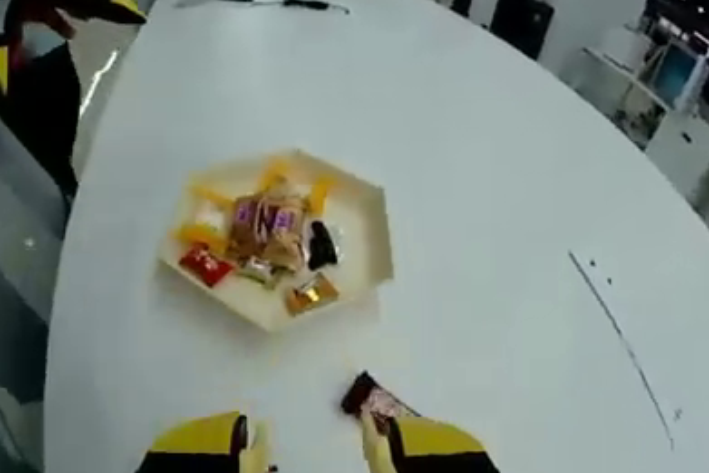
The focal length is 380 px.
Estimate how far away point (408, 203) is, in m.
0.434
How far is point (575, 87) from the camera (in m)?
2.179
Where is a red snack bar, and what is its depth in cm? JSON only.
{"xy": [200, 261], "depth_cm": 31.6}
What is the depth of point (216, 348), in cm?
28.9
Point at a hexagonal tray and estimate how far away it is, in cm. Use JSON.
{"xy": [356, 205], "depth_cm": 39.9}
